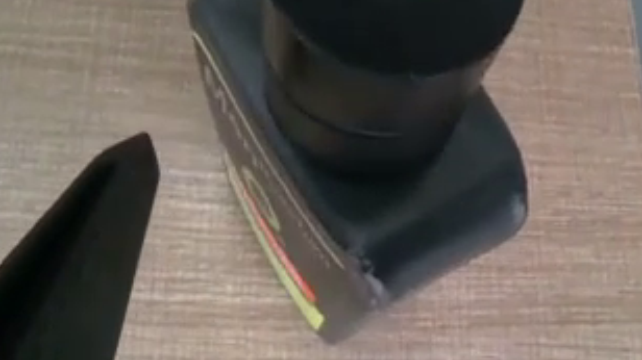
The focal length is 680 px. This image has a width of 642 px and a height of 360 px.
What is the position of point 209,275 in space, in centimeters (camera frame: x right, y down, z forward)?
(-3.2, 2.8, 20.2)

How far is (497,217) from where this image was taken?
0.111 meters

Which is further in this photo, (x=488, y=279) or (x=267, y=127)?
(x=488, y=279)

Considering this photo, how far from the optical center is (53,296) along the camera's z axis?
8.5 cm

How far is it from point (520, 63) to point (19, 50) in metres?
0.164

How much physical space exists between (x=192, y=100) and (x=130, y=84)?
0.066ft

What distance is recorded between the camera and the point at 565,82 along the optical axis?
0.231 meters

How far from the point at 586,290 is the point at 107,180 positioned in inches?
6.31

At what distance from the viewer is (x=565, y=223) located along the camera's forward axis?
0.706 ft

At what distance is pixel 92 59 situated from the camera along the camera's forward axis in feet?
0.722

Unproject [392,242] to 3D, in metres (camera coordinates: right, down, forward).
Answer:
(0.011, 0.010, 0.105)

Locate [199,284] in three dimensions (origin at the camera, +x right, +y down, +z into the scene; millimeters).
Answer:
(-35, 31, 201)

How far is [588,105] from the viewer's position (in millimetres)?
229

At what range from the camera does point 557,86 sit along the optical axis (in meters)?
0.230

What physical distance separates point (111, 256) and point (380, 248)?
40mm

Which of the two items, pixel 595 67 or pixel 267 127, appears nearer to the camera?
pixel 267 127

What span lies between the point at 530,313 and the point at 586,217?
0.127ft

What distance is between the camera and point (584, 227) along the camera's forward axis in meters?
0.216

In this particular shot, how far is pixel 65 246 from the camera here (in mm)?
93
